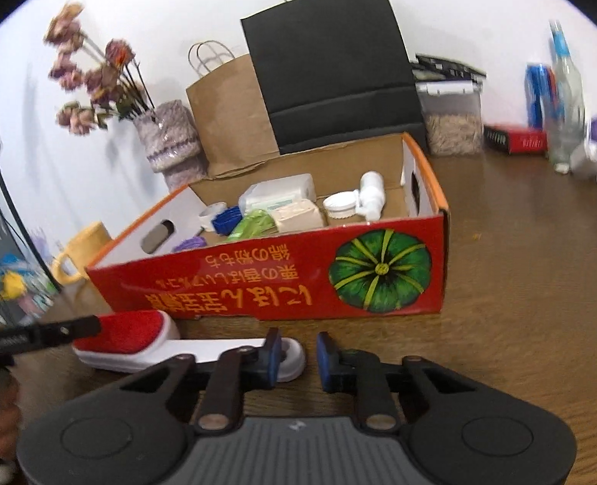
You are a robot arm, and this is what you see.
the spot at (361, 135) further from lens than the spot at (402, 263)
yep
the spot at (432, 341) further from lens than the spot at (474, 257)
nope
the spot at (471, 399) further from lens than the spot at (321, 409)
nope
